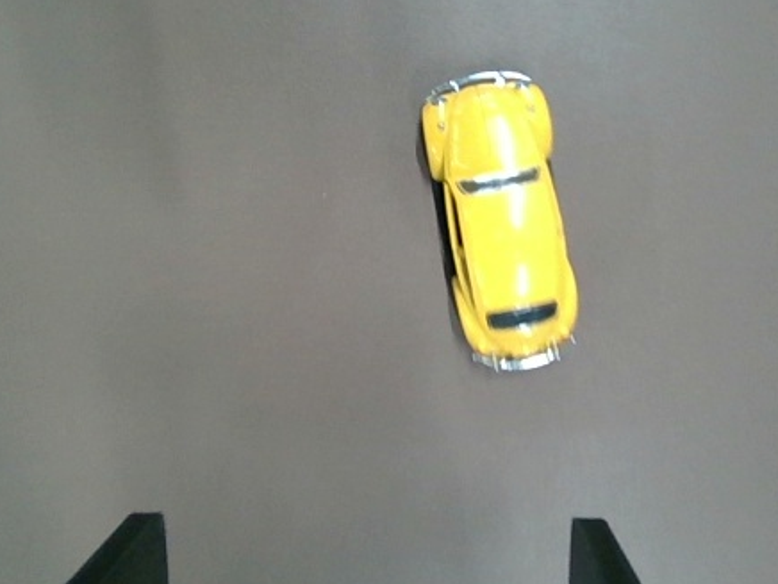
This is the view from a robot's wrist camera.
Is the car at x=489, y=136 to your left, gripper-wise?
No.
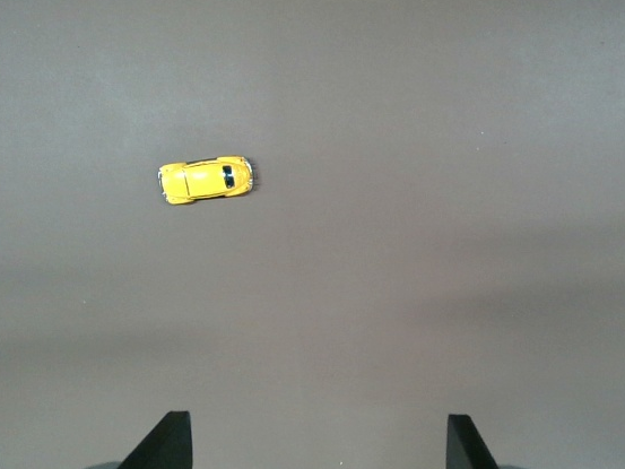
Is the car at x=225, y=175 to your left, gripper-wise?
Yes.
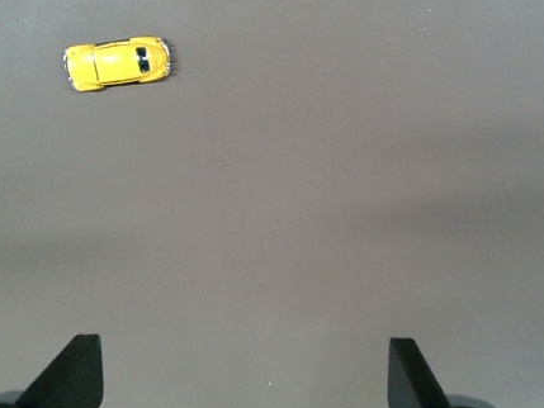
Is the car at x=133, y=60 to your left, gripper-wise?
Yes.
